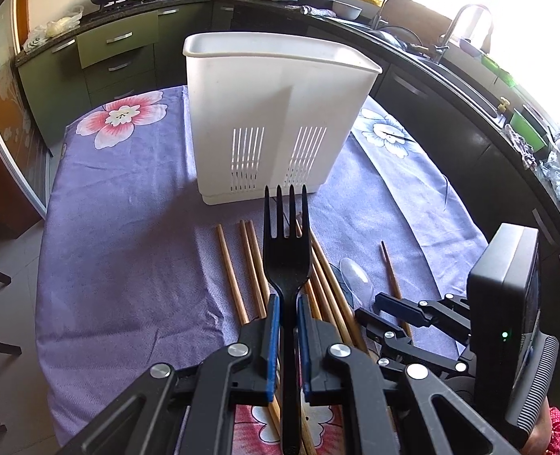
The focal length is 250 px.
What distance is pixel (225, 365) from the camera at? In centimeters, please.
6.7 cm.

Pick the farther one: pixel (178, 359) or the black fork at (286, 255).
Pixel (178, 359).

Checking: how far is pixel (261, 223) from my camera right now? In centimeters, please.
24.9 cm.

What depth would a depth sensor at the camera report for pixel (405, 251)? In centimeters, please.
26.2 cm.

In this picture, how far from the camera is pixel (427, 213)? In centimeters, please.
30.7 cm.

